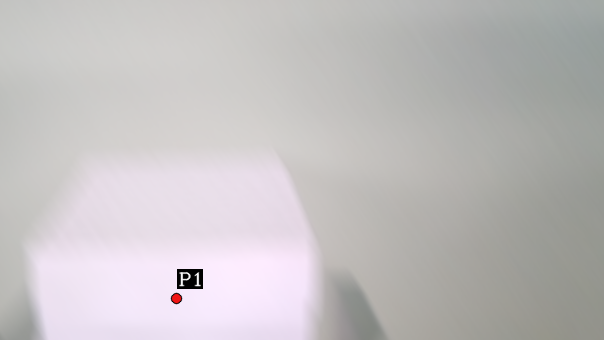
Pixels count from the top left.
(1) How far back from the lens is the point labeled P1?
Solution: around 0.106 m
